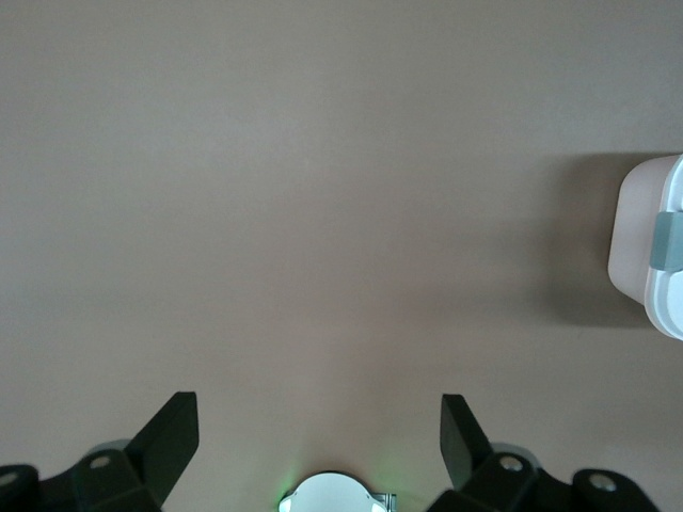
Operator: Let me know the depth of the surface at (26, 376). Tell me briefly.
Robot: 28.0 inches or so.
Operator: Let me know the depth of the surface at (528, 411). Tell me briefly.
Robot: 26.4 inches or so.
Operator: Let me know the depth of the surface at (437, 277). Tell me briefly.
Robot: 24.9 inches or so.
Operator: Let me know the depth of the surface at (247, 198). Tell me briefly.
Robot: 24.7 inches or so.
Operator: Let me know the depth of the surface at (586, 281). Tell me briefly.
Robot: 24.4 inches or so.
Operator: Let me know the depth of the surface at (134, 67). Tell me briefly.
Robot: 23.5 inches or so.
